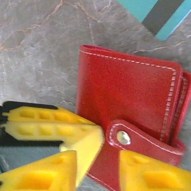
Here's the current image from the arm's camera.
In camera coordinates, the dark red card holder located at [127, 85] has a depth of 12.4 centimetres.
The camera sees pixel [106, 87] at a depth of 13.3 centimetres.
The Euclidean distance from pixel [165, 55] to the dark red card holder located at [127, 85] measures 2.9 centimetres.
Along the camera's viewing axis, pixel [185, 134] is 12.1 centimetres out.
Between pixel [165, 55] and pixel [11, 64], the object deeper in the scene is pixel [11, 64].
